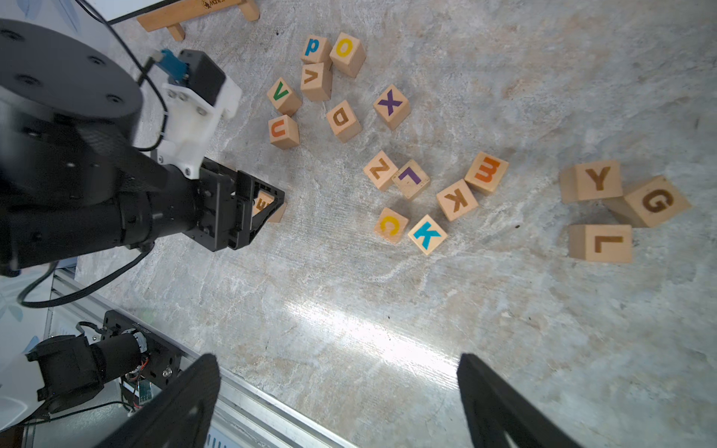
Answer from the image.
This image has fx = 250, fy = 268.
(1) Claim one: the brown-lettered block located at <598, 241> sits left of the plain wooden cube located at <347, 55>. Claim two: the brown-lettered block located at <598, 241> sits right of the plain wooden cube located at <347, 55>. Which claim is true, the second claim or the first claim?
A. the first claim
B. the second claim
Solution: B. the second claim
(2) If a scanner read this picture from top to bottom, which of the plain wooden cube located at <347, 55> or the light-wood letter block located at <588, 181> would get scanned last?
A. the light-wood letter block
B. the plain wooden cube
Solution: A. the light-wood letter block
(3) If I flick the light-wood letter block located at <588, 181> sideways toward whichever left-or-right border of the image is closest, does it go right or left?
A. right
B. left
Solution: A. right
(4) Counting sideways only, which of the light-wood letter block located at <588, 181> or the plain wooden cube located at <347, 55> sits farther from the left side of the frame?
A. the light-wood letter block
B. the plain wooden cube
Solution: A. the light-wood letter block
(5) Suppose the arm on whichever side of the frame is closer handles the brown-lettered block located at <598, 241>. Is that the right-side arm?
A. yes
B. no
Solution: A. yes
